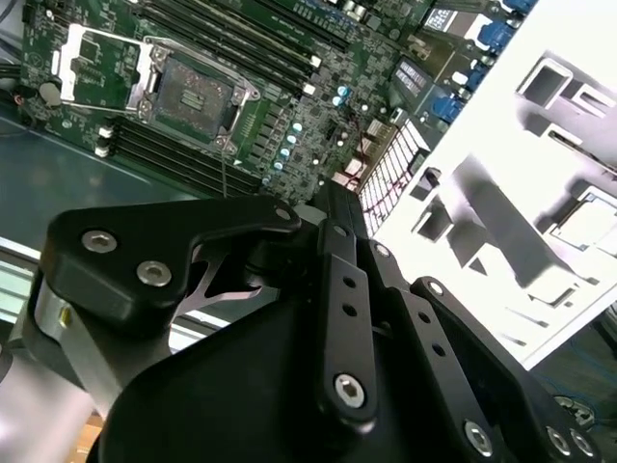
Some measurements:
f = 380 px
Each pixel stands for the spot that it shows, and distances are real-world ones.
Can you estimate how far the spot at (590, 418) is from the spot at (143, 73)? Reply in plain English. Roughly 254.6 cm.
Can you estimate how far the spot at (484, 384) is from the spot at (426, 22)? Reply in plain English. Roughly 28.2 cm.
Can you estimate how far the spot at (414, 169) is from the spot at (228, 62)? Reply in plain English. Roughly 19.3 cm.
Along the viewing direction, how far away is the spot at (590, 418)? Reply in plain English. I'd estimate 195.4 cm.
